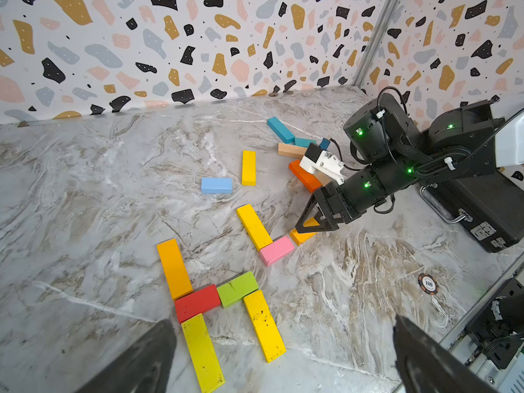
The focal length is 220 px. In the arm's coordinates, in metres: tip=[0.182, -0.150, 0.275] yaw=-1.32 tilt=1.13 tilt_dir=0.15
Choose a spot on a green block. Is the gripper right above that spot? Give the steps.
Green block: at (242, 285)
Where the gripper would land: (242, 367)
Error right in the picture ≈ -0.012 m
Error up in the picture ≈ 0.098 m
Picture right, in the arm's axes = (cos(yaw), sin(yaw)) = (cos(-1.32), sin(-1.32)) = (0.248, -0.969)
Picture up, in the arm's axes = (-sin(yaw), cos(yaw)) = (0.969, 0.248)
Move = error right × picture right + error up × picture up = -0.012 × (0.248, -0.969) + 0.098 × (0.969, 0.248) = (0.092, 0.036) m
New position = tip + move = (0.182, -0.150) + (0.092, 0.036) = (0.274, -0.114) m
Length of the move = √(0.092² + 0.036²) = 0.099 m
Lined up (within 0.02 m)? 0.099 ≥ 0.02, so no
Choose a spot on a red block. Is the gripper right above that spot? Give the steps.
Red block: at (202, 300)
Where the gripper would land: (242, 367)
Error right in the picture ≈ -0.067 m
Error up in the picture ≈ 0.075 m
Picture right, in the arm's axes = (cos(yaw), sin(yaw)) = (cos(-1.32), sin(-1.32)) = (0.248, -0.969)
Picture up, in the arm's axes = (-sin(yaw), cos(yaw)) = (0.969, 0.248)
Move = error right × picture right + error up × picture up = -0.067 × (0.248, -0.969) + 0.075 × (0.969, 0.248) = (0.056, 0.084) m
New position = tip + move = (0.182, -0.150) + (0.056, 0.084) = (0.238, -0.066) m
Length of the move = √(0.056² + 0.084²) = 0.101 m
Lined up (within 0.02 m)? 0.101 ≥ 0.02, so no
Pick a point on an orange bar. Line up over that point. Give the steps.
Orange bar: at (309, 183)
Where the gripper would land: (242, 367)
Error right in the picture ≈ 0.115 m
Error up in the picture ≈ 0.319 m
Picture right, in the arm's axes = (cos(yaw), sin(yaw)) = (cos(-1.32), sin(-1.32)) = (0.248, -0.969)
Picture up, in the arm's axes = (-sin(yaw), cos(yaw)) = (0.969, 0.248)
Move = error right × picture right + error up × picture up = 0.115 × (0.248, -0.969) + 0.319 × (0.969, 0.248) = (0.338, -0.032) m
New position = tip + move = (0.182, -0.150) + (0.338, -0.032) = (0.520, -0.182) m
Length of the move = √(0.338² + (-0.032)²) = 0.340 m
Lined up before the move (within 0.02 m)? 0.340 ≥ 0.02, so no
